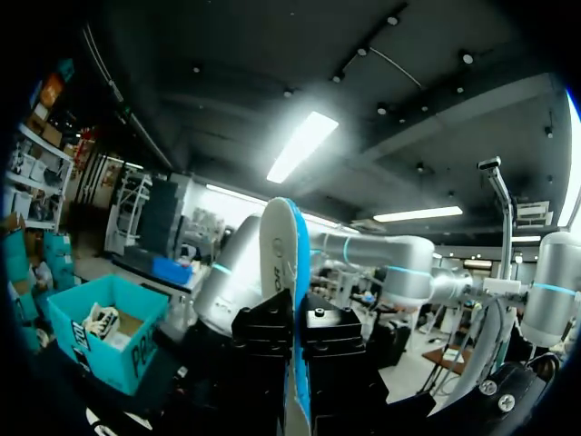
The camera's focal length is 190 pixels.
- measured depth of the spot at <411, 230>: 4.87 m
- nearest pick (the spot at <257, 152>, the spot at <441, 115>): the spot at <441, 115>
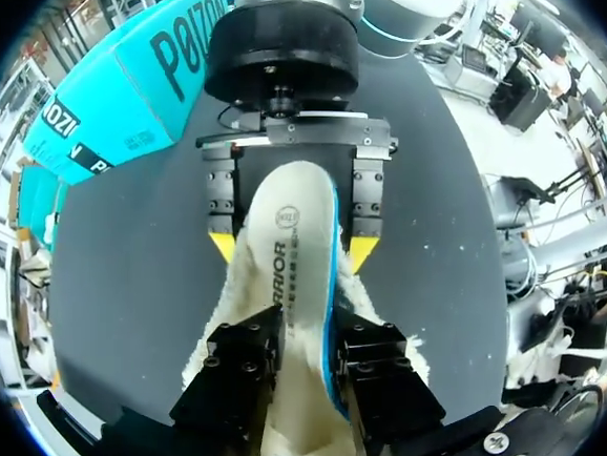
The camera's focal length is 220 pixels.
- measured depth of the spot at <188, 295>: 0.17 m
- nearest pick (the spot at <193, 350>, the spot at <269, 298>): the spot at <269, 298>
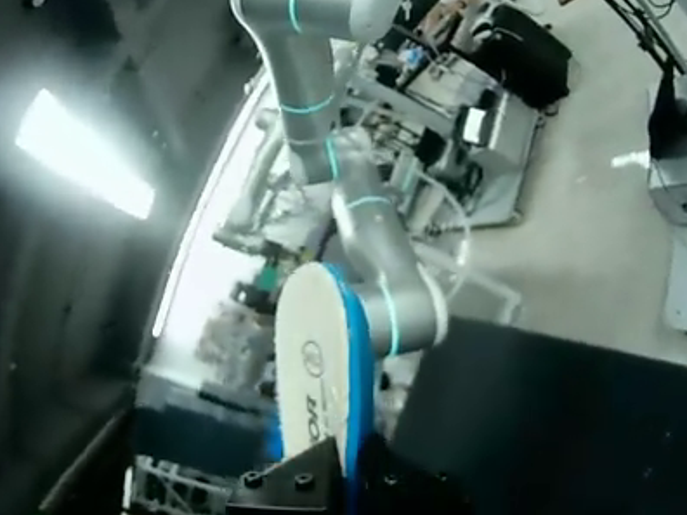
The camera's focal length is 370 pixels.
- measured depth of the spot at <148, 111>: 3.05 m
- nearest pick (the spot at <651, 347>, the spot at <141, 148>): the spot at <651, 347>
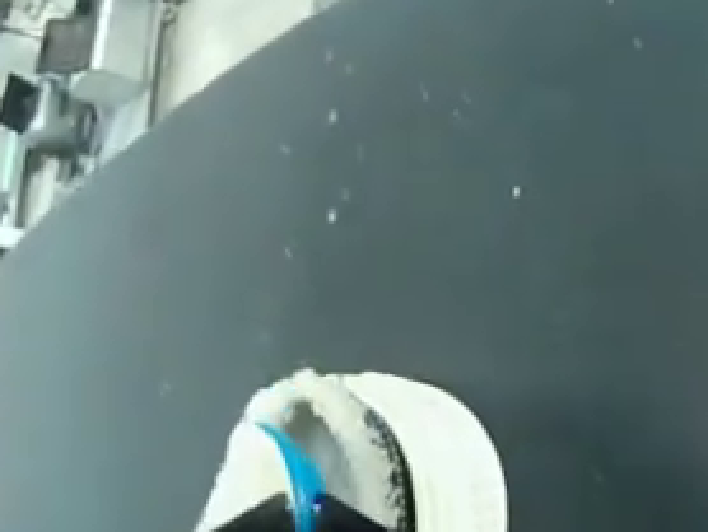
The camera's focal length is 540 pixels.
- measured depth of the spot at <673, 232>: 0.13 m
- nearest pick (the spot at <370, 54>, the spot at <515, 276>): the spot at <515, 276>
